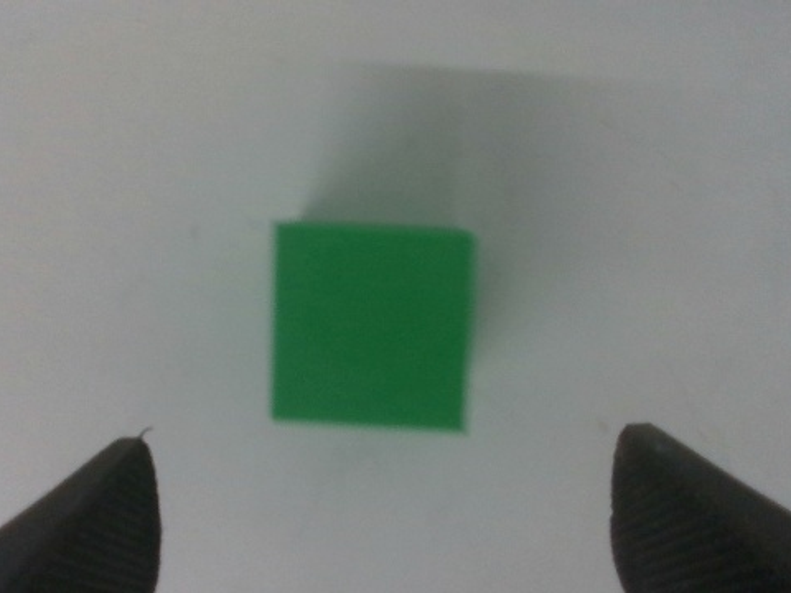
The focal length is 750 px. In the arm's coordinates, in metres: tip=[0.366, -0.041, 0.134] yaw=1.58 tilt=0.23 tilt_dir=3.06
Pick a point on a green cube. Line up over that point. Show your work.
Green cube: pixel (371, 280)
Where the gripper would land: (371, 385)
Error right in the picture ≈ 0.001 m
Error up in the picture ≈ 0.026 m
Picture right, in the arm's axes = (cos(yaw), sin(yaw)) = (cos(1.58), sin(1.58)) = (-0.009, 1.000)
Picture up, in the arm's axes = (-sin(yaw), cos(yaw)) = (-1.000, -0.009)
Move = error right · picture right + error up · picture up = 0.001 · (-0.009, 1.000) + 0.026 · (-1.000, -0.009) = (-0.026, 0.001) m
New position = tip + move = (0.366, -0.041) + (-0.026, 0.001) = (0.340, -0.040) m
Distance to move = √((-0.026)² + 0.001²) = 0.026 m
Lined up already (within 0.02 m)? 0.026 ≥ 0.02, so no
